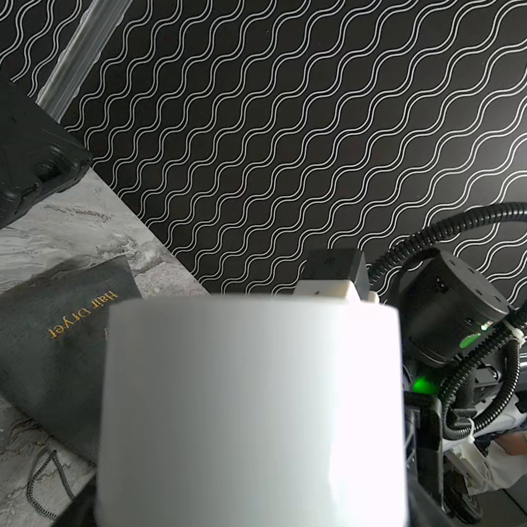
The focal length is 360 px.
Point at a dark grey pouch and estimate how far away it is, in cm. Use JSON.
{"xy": [33, 336], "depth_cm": 36.1}
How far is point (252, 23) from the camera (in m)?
0.628
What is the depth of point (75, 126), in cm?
75.8
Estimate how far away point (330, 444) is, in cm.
6.4
